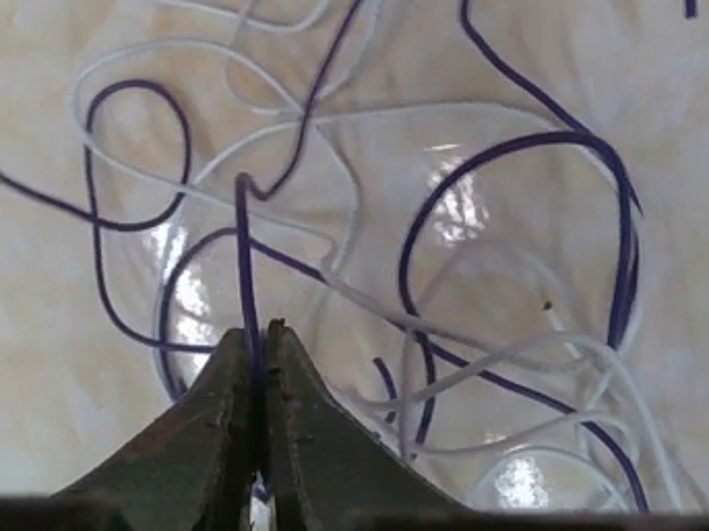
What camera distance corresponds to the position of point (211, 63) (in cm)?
19.6

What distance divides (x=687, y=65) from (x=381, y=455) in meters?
0.11

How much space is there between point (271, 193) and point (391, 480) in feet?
0.39

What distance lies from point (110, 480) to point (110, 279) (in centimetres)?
14.1

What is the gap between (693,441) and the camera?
175 millimetres

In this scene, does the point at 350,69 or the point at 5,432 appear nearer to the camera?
the point at 350,69

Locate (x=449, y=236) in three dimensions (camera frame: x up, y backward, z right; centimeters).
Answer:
(0.7, -18.4, 2.1)

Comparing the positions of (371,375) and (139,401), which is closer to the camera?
(371,375)

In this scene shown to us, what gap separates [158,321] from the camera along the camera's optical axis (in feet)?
0.69

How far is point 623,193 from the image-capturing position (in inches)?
6.77

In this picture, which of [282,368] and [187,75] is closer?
[282,368]

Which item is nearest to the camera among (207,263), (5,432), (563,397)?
(563,397)

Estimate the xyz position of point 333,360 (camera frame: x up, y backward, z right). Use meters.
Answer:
(-0.023, -0.197, -0.005)

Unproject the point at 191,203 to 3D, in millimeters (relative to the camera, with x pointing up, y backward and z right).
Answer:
(16, -203, -42)

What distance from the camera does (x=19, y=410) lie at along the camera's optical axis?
0.753 ft

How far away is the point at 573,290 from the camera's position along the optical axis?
178 mm

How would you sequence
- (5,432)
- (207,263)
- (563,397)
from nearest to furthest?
(563,397), (207,263), (5,432)

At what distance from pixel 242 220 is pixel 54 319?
6.6 centimetres

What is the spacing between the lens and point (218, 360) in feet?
0.41

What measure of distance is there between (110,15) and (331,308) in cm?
9.5

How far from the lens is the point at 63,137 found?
212mm

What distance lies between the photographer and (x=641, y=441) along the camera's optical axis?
0.585 ft

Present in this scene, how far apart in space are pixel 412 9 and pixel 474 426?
9.5cm
